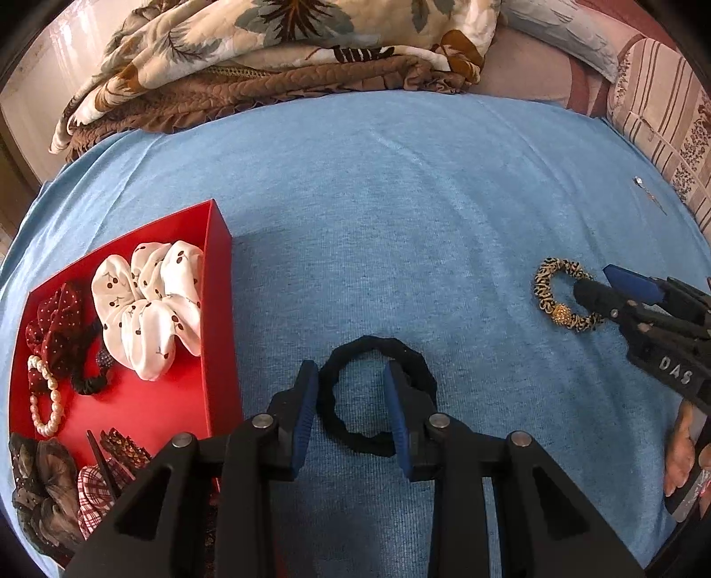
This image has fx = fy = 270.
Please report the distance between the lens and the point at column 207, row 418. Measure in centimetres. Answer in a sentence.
The distance between the lens and the point at column 207, row 418 is 8.1cm.
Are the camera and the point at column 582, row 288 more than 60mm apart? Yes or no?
Yes
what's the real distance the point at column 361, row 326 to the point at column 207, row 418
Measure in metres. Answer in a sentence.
Between the point at column 361, row 326 and the point at column 207, row 418, the distance is 0.084m.
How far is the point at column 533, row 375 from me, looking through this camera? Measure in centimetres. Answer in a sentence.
The z-distance from the camera to the point at column 533, row 375 is 11.8cm.
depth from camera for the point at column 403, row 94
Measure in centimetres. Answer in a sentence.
In this image, the depth of the point at column 403, row 94 is roughly 29.3cm.
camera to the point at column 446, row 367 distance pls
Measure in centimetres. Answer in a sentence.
Along the camera's viewing axis, the point at column 446, row 367 is 12.4cm out.
